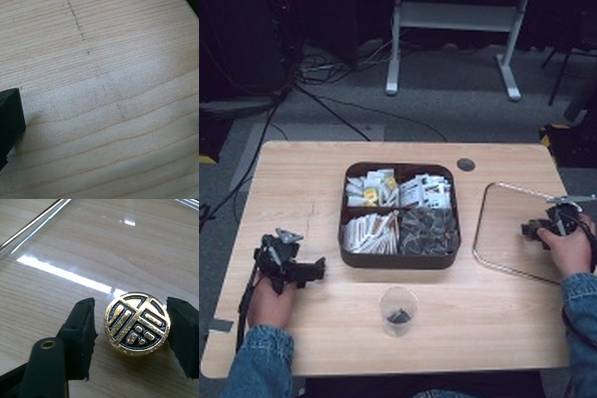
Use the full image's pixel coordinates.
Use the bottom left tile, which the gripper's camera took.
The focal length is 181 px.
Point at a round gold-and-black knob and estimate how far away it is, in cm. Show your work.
Pixel: (137, 323)
Endpoints: (104, 323), (170, 323)
Size in pixels = 170 − 104 = 66 px
True size ≈ 3.0 cm
Depth = focal length × true size / size in pixels = 181 × 3.0 / 66 = 8.2 cm
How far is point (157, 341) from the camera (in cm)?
8.0
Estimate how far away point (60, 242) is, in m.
0.152
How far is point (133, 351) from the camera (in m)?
0.079
